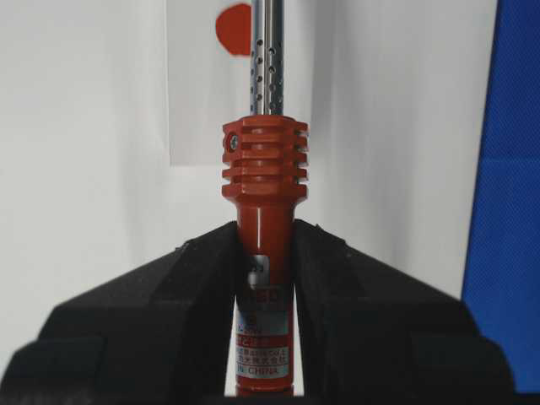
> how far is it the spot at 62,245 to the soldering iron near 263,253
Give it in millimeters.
around 133 mm
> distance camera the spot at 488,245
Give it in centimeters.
around 28 cm
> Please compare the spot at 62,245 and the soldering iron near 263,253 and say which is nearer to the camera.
the soldering iron near 263,253
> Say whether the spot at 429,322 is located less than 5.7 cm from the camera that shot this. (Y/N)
N
